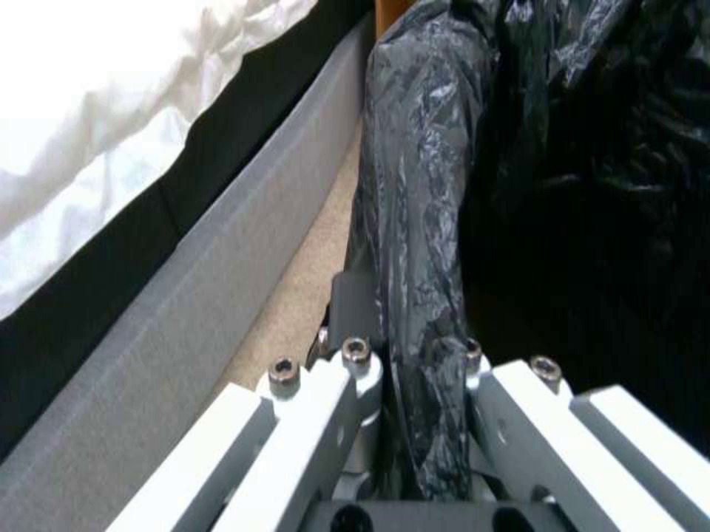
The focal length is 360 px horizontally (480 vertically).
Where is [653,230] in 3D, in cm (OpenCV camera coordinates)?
(15.4, -1.4, 18.3)

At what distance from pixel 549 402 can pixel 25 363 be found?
1.432 ft

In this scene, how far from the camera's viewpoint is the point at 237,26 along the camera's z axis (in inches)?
17.69

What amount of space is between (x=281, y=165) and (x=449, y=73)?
1.927 ft

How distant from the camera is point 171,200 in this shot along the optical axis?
18.61 inches

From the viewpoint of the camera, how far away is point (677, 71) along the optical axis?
0.499 ft

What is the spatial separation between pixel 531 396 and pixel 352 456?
4.6 cm

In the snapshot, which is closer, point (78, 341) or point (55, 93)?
point (55, 93)

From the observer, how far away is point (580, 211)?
19.3cm

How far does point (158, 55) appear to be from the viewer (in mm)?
331

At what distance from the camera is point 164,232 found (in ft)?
1.550

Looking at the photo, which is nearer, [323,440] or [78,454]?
[323,440]

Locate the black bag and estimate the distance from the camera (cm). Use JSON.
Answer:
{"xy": [421, 221], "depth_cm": 10.1}

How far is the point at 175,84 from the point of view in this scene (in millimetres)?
360

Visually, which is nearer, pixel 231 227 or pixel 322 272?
pixel 231 227

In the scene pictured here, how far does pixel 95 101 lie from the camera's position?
284 millimetres

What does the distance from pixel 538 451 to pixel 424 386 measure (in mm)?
27

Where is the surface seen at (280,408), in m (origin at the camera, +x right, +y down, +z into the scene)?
(-0.018, 0.026, 0.088)
